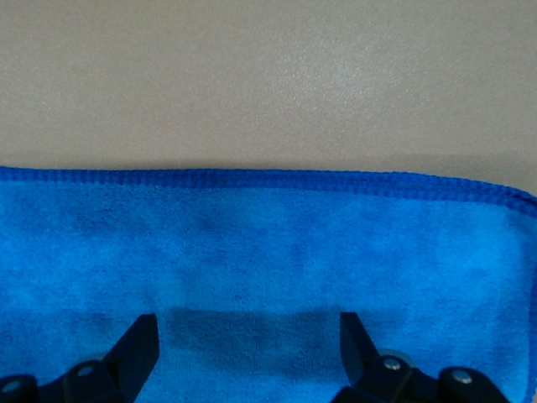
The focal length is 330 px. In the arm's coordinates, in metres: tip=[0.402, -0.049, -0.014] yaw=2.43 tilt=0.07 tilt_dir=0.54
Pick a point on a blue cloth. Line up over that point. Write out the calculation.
Blue cloth: at (247, 262)
Spot straight below the gripper: (249, 321)
Error right in the image: about 0.000 m
Error up in the image: about 0.035 m
Image right, in the arm's axes = (cos(yaw), sin(yaw)) = (cos(2.43), sin(2.43)) = (-0.757, 0.653)
Image up, in the arm's axes = (-sin(yaw), cos(yaw)) = (-0.653, -0.757)
Move = error right * image right + error up * image up = 0.000 * (-0.757, 0.653) + 0.035 * (-0.653, -0.757) = (-0.023, -0.026) m
Goal = tip + move = (0.402, -0.049) + (-0.023, -0.026) = (0.379, -0.075) m
Length of the move = sqrt((-0.023)^2 + (-0.026)^2) = 0.035 m
Lined up before the move (within 0.02 m)? 0.035 >= 0.02, so no
